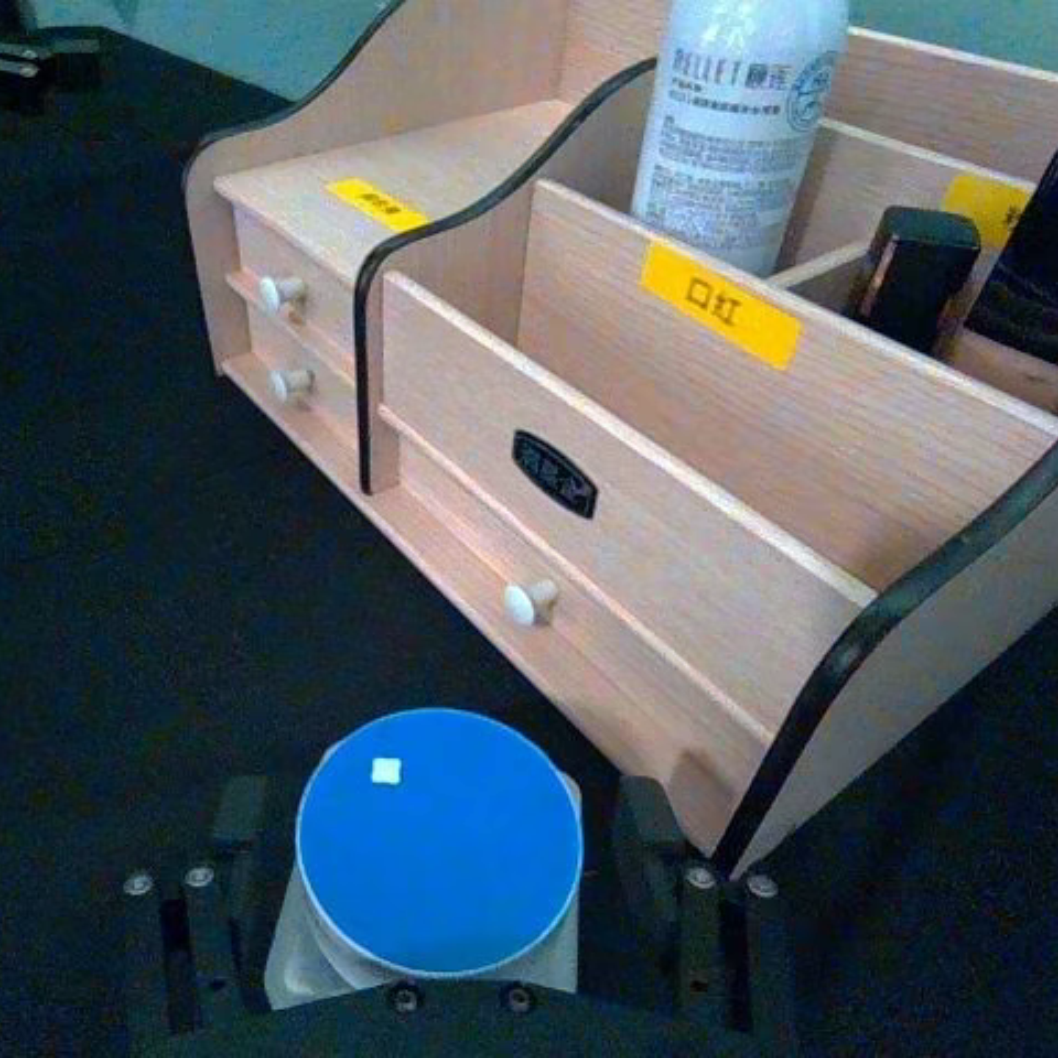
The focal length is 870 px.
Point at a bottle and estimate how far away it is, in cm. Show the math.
Location: (743, 82)
Edges: (656, 91), (812, 140)
Span in pixels = √((812 - 656)² + (140 - 91)²) = 164 px
True span ≈ 4.2 cm
Distance = focal length × true span / span in pixels = 870 × 4.2 / 164 = 22.3 cm
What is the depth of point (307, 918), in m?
0.163
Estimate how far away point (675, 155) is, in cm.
22.9
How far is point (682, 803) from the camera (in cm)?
22.3
